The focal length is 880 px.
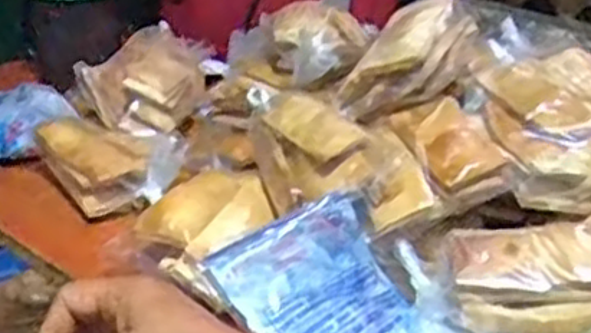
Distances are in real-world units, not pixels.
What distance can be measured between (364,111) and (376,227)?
0.10 metres

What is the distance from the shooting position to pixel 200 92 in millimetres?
756

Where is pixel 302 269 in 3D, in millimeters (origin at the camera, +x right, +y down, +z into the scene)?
(4, 59, 516)

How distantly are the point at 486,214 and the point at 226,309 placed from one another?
7.35 inches

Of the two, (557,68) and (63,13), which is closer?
(557,68)

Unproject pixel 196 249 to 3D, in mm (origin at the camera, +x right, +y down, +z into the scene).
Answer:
(-58, 48, 512)

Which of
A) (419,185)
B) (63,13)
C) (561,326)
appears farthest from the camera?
(63,13)

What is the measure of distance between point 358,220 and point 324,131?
0.06 meters

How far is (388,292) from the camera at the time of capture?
516 mm

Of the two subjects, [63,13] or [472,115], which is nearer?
[472,115]

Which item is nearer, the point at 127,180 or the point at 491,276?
the point at 491,276

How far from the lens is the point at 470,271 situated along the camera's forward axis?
0.49 meters

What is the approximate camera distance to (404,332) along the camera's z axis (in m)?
0.50

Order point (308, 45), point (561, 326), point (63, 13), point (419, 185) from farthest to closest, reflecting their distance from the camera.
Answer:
1. point (63, 13)
2. point (308, 45)
3. point (419, 185)
4. point (561, 326)

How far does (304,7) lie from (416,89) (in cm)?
10.7

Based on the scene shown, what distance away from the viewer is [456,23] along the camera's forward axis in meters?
0.60

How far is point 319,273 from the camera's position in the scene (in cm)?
51.9

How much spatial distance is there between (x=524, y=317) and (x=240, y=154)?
0.23m

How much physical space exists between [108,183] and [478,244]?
0.806ft

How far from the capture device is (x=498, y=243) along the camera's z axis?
494 millimetres

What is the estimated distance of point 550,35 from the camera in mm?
740

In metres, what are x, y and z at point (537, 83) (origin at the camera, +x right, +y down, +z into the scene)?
(0.148, -0.051, 0.564)

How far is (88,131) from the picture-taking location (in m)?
0.64
